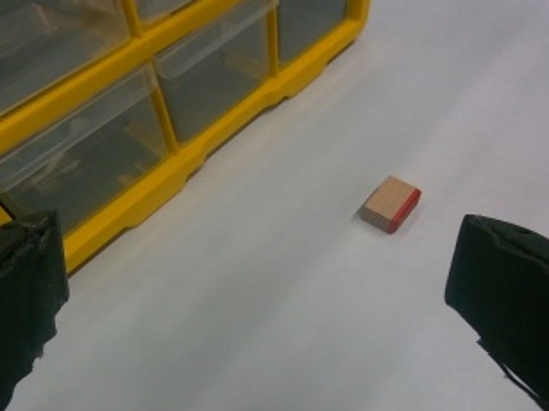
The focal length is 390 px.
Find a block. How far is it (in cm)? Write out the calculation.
Location: (392, 204)
Edge pixels: (374, 224), (407, 182)
Size in the image = √((407 - 374)² + (224 - 182)²) = 53 px
Real size ≈ 3.8 cm
Depth = focal length × real size / size in the image = 390 × 3.8 / 53 = 28.0 cm
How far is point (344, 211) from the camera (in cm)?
28.0
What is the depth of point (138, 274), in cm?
27.3
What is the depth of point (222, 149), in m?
0.337
